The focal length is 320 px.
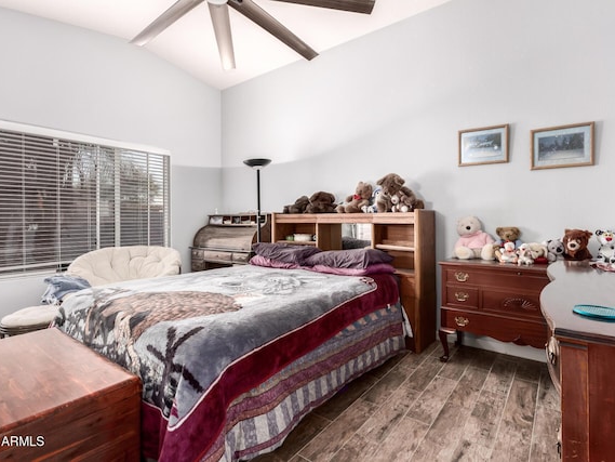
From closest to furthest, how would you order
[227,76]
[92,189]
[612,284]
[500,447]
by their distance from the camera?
[612,284] → [500,447] → [92,189] → [227,76]

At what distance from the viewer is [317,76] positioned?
406 cm

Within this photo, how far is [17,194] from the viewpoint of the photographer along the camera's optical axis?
134 inches

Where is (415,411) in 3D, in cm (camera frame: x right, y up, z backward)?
(66, -111, -196)

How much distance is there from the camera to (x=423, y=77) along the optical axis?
322 cm

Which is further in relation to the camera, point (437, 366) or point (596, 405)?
point (437, 366)

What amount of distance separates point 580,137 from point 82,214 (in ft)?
16.4

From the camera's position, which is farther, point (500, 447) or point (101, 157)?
point (101, 157)

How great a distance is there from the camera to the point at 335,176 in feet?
12.8

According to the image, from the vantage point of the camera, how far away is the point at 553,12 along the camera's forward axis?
2.55 m

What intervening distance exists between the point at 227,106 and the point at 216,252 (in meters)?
2.39

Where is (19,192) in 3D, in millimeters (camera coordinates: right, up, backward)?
(-2994, 405, -3420)

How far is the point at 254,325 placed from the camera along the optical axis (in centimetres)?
155

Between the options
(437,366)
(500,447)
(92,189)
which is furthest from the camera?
(92,189)

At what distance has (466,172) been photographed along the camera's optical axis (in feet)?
9.76

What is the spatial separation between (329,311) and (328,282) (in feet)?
1.60

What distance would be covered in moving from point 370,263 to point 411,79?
6.47 ft

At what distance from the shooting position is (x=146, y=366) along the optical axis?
144 cm

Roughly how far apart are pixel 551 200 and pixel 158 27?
139 inches

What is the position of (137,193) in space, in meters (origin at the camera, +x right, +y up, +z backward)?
(-2.28, 0.51, -4.39)

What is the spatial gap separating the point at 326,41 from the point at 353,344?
340 cm

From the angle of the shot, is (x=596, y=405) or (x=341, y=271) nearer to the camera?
(x=596, y=405)

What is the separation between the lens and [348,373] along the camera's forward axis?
2.12 m
